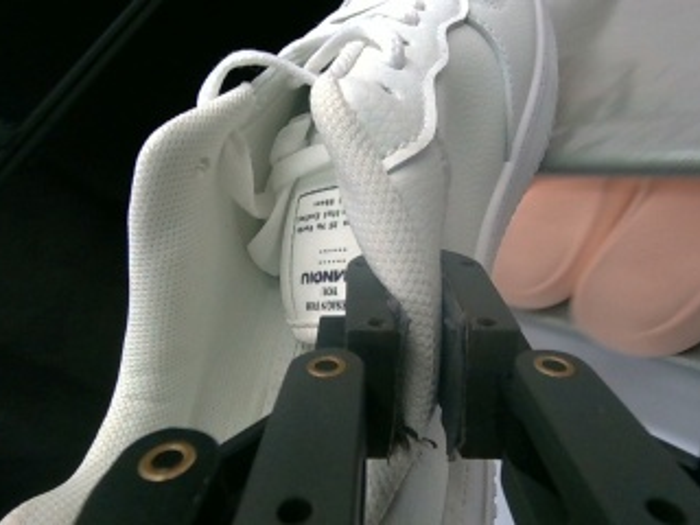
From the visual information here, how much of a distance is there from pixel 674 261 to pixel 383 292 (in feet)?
0.92

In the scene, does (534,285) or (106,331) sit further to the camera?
(106,331)

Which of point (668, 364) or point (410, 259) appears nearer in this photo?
point (410, 259)

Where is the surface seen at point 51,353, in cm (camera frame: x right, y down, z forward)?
(-69.6, 21.2, 113.3)

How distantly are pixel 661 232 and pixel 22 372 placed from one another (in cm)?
127.9

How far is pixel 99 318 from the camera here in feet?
3.86

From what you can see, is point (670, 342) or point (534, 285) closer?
point (670, 342)

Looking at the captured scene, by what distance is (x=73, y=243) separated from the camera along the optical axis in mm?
1113

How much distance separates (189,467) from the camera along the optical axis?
0.06 m

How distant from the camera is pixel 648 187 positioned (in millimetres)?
333

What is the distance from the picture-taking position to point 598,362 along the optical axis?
323 millimetres

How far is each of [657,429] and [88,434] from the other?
1.29 m

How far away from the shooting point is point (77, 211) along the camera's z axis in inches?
43.35

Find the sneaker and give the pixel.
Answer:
[344, 219]

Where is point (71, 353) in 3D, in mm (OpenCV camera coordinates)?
(-663, 216, 1154)

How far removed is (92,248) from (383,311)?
1.22 meters

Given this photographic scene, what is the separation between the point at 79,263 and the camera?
113.0 cm

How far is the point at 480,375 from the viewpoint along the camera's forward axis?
76mm
